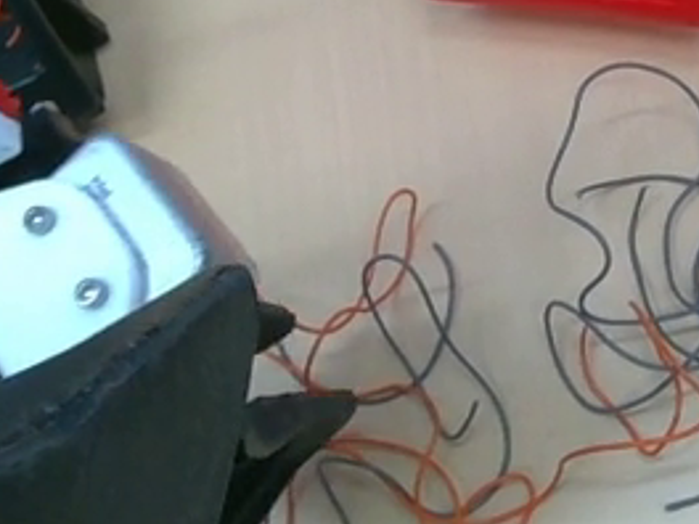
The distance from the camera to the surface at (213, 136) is 46cm.
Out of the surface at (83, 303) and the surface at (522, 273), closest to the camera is the surface at (83, 303).
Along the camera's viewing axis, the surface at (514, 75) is 42cm out.
